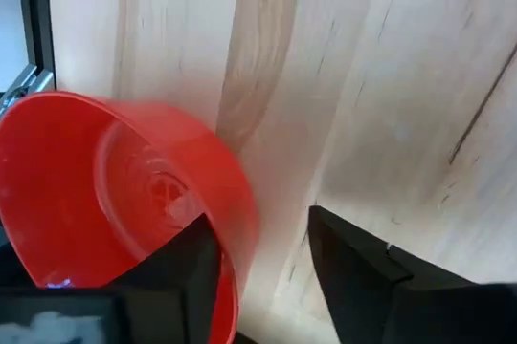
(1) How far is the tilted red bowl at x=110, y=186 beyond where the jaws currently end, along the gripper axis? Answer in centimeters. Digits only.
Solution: 6
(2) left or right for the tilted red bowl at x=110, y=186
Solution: left
